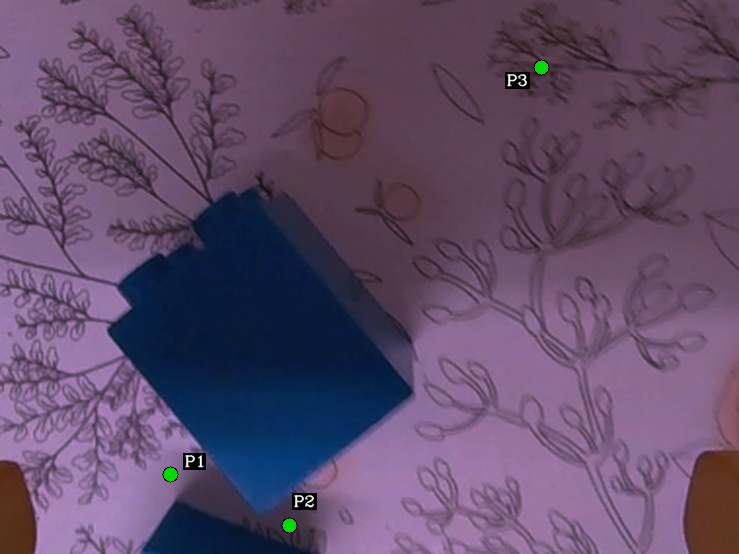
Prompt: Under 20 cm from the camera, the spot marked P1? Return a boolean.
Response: true

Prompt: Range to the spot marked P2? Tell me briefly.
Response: From where the picture was taken, the spot marked P2 is about 15.6 cm away.

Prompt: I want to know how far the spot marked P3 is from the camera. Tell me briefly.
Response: In camera coordinates, the spot marked P3 has a depth of 14.0 cm.

